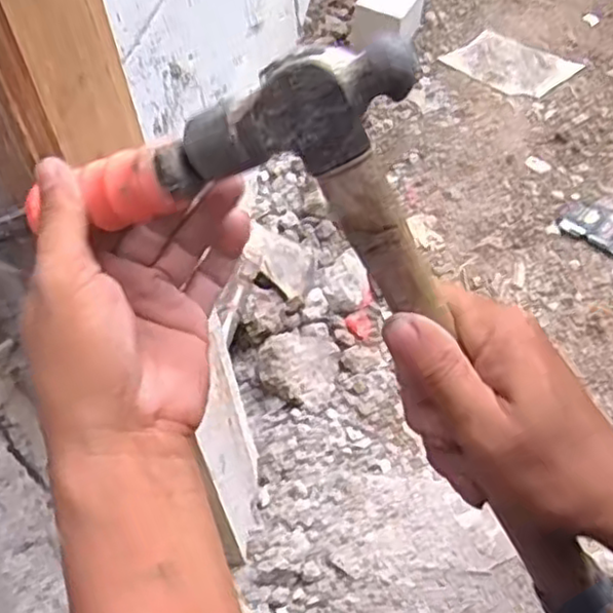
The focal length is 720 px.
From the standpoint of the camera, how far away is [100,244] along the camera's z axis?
34.3 centimetres

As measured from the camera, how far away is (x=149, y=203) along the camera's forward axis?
308 mm

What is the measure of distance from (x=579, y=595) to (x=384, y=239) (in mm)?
216

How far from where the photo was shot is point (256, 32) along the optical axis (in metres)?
1.09

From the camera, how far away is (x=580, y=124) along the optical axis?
4.140ft

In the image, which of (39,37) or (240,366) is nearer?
(39,37)

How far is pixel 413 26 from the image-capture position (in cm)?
141.8

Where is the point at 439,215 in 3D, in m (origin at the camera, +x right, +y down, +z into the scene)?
(0.215, -0.148, 1.137)

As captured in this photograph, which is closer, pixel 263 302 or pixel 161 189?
pixel 161 189

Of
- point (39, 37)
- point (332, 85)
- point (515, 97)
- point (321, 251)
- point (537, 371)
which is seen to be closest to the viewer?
point (332, 85)

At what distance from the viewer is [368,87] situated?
25.4 centimetres

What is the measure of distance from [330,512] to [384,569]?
84 millimetres

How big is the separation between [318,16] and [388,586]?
1.19m

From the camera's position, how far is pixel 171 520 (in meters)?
0.30

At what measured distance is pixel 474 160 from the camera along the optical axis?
4.024ft

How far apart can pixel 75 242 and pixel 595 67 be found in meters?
1.34

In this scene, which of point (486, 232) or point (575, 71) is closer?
point (486, 232)

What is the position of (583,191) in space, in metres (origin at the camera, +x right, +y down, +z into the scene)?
(0.459, -0.190, 1.152)

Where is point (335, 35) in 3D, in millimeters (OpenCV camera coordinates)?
(61, -574, 1484)

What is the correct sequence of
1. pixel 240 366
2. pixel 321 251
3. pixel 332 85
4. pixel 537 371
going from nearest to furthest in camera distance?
pixel 332 85
pixel 537 371
pixel 240 366
pixel 321 251

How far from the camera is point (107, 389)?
0.951 ft

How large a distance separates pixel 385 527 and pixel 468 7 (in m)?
1.23

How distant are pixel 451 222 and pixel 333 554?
564 millimetres
